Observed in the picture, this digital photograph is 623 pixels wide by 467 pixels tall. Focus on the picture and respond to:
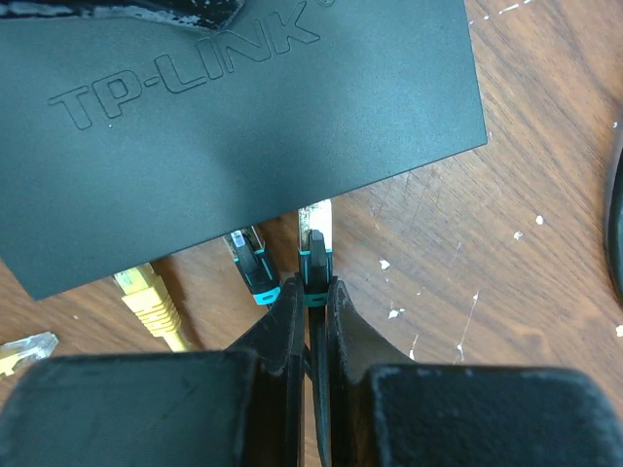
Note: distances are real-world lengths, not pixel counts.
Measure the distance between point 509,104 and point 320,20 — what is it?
0.080 metres

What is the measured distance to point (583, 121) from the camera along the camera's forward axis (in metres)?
0.145

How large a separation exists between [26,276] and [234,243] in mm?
68

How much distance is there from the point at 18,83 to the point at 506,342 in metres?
0.213

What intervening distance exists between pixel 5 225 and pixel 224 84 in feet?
0.268

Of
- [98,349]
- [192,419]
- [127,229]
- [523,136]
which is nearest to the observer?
[192,419]

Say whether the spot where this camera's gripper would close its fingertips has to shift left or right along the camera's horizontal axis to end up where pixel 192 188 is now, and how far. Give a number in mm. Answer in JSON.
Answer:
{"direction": "left", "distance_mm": 38}

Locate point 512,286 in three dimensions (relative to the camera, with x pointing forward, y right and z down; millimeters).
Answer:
(172, 87, 21)

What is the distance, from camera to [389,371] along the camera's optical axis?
0.033m

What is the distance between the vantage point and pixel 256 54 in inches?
4.16

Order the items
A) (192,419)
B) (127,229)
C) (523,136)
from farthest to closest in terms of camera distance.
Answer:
(523,136) > (127,229) > (192,419)

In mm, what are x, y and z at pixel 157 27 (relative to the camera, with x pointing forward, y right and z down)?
(101, -43, -57)

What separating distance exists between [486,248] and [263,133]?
107mm

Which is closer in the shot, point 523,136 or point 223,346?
point 523,136

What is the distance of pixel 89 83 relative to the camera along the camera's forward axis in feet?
0.345

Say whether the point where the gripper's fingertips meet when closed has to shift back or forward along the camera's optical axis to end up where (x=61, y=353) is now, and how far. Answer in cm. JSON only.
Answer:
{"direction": "forward", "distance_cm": 1.9}

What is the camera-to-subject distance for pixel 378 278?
16.5cm

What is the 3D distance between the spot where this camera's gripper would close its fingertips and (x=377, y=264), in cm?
3.0

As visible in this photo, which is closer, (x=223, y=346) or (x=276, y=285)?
(x=276, y=285)

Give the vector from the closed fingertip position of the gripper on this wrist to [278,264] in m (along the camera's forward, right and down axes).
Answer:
(0.010, -0.015, -0.008)

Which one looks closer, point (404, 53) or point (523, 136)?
point (404, 53)

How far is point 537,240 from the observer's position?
0.164 metres

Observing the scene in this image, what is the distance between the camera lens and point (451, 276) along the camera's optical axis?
16.8 centimetres

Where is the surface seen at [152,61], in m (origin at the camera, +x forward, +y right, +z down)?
(0.104, -0.046, -0.049)

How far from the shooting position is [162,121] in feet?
0.362

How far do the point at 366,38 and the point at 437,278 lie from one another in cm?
10.3

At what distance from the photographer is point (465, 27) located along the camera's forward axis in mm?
107
